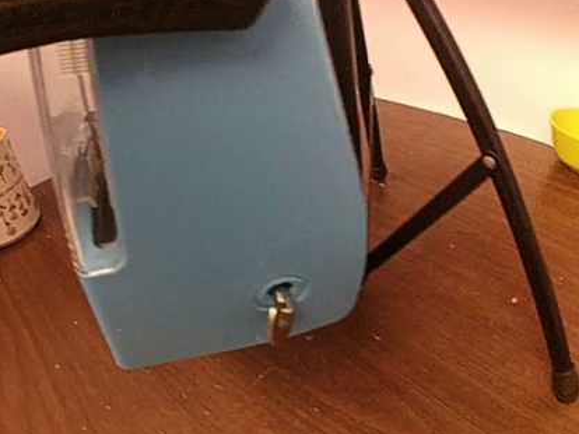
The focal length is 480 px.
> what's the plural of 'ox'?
Oxen
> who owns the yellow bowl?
I can't tell who owns it from the photo.
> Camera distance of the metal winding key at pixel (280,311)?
approx. 0.160 m
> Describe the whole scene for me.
A light blue plastic object with a clear panel on one side and a small metal piece sticking out near its bottom sits over a brown wood-look surface. Dark legs with a riveted brace stand to its right, and a dark shape crosses the top left corner. A patterned cup-like container is partly visible at the left edge, and part of a yellow bowl shows at the right in front of a pale wall.
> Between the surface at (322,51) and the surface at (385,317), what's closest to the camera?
the surface at (322,51)
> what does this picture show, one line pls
A close view of a light blue plastic object with a small metal piece near its base, next to dark legs on a brown wood-look surface.
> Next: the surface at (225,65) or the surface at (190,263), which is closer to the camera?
the surface at (225,65)
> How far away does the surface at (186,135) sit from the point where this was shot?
approx. 0.116 m
